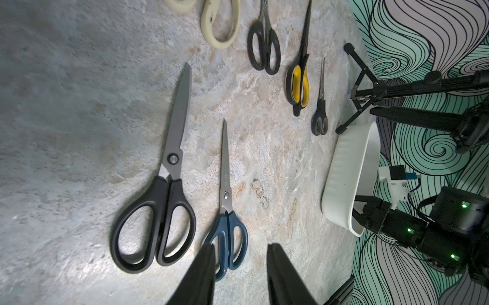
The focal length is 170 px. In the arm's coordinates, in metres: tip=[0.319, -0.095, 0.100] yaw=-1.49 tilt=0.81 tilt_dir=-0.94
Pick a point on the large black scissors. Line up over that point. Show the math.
Large black scissors: at (163, 196)
Where the gripper would land: (180, 208)
Error right in the image ≈ -0.014 m
Error up in the image ≈ 0.013 m
Image right, in the arm's axes = (cos(yaw), sin(yaw)) = (cos(-1.49), sin(-1.49)) = (0.081, -0.997)
Image up, in the arm's axes = (-sin(yaw), cos(yaw)) = (0.997, 0.081)
Move = error right · image right + error up · image up = -0.014 · (0.081, -0.997) + 0.013 · (0.997, 0.081) = (0.012, 0.015) m
New position = tip + move = (0.319, -0.095) + (0.012, 0.015) = (0.331, -0.080) m
Distance to move = √(0.012² + 0.015²) = 0.019 m
Lined up before the move (within 0.02 m)? 0.019 < 0.02, so yes
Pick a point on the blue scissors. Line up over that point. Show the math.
Blue scissors: at (226, 221)
Where the gripper would land: (180, 208)
Error right in the image ≈ 0.056 m
Error up in the image ≈ -0.031 m
Image right, in the arm's axes = (cos(yaw), sin(yaw)) = (cos(-1.49), sin(-1.49)) = (0.081, -0.997)
Image up, in the arm's axes = (-sin(yaw), cos(yaw)) = (0.997, 0.081)
Move = error right · image right + error up · image up = 0.056 · (0.081, -0.997) + (-0.031) · (0.997, 0.081) = (-0.026, -0.058) m
New position = tip + move = (0.319, -0.095) + (-0.026, -0.058) = (0.293, -0.153) m
Distance to move = √((-0.026)² + (-0.058)²) = 0.064 m
Lined up before the move (within 0.02 m)? 0.064 ≥ 0.02, so no
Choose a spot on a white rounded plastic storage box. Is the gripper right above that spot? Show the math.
White rounded plastic storage box: at (352, 176)
Where the gripper would land: (180, 208)
Error right in the image ≈ 0.355 m
Error up in the image ≈ -0.014 m (as if seen from straight overhead; perspective puts the point's pixel above the landing spot)
Image right, in the arm's axes = (cos(yaw), sin(yaw)) = (cos(-1.49), sin(-1.49)) = (0.081, -0.997)
Image up, in the arm's axes = (-sin(yaw), cos(yaw)) = (0.997, 0.081)
Move = error right · image right + error up · image up = 0.355 · (0.081, -0.997) + (-0.014) · (0.997, 0.081) = (0.015, -0.355) m
New position = tip + move = (0.319, -0.095) + (0.015, -0.355) = (0.334, -0.450) m
Distance to move = √(0.015² + (-0.355)²) = 0.355 m
Lined up (within 0.02 m)? 0.355 ≥ 0.02, so no
